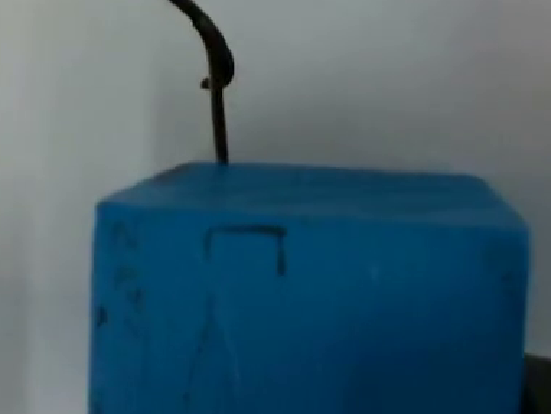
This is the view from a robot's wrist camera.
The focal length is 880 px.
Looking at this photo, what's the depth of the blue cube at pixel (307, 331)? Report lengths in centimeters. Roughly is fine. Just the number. 10
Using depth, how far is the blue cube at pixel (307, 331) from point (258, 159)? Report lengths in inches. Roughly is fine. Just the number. 2
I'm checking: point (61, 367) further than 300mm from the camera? no
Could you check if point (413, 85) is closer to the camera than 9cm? no
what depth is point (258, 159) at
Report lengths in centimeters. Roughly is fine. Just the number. 15
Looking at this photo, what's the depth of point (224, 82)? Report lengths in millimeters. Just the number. 148
